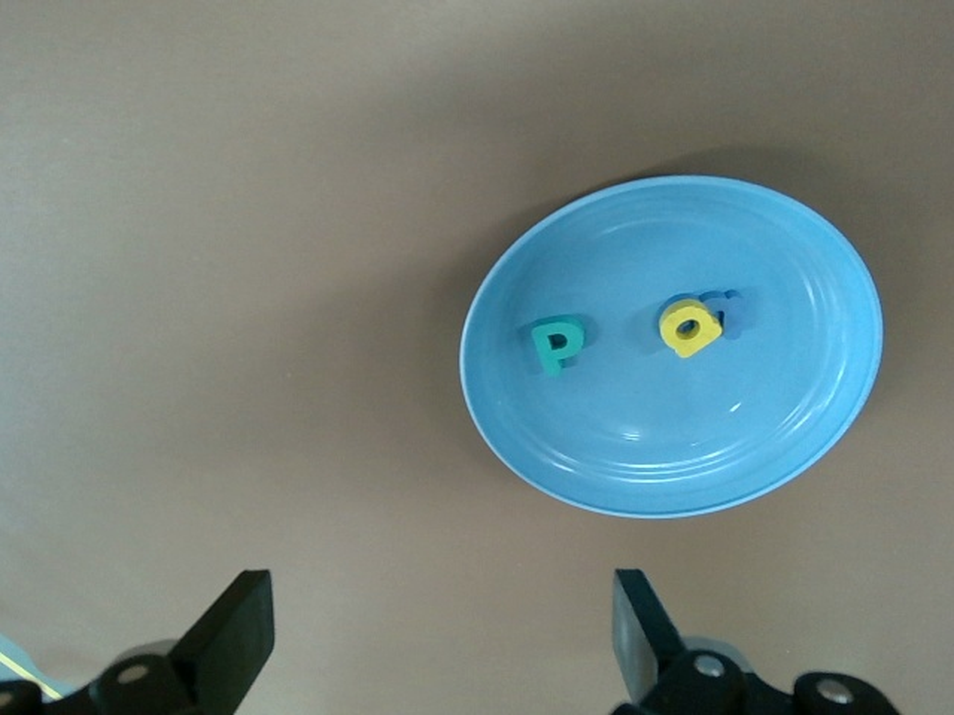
Prompt: Is the blue plate at pixel <641, 431> more than 0.4 meters wide, edge to edge? Format: JSON
Response: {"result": false}

Prompt: Say the depth of the blue plate at pixel <641, 431>. (in meters) Format: JSON
Response: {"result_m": 0.323}

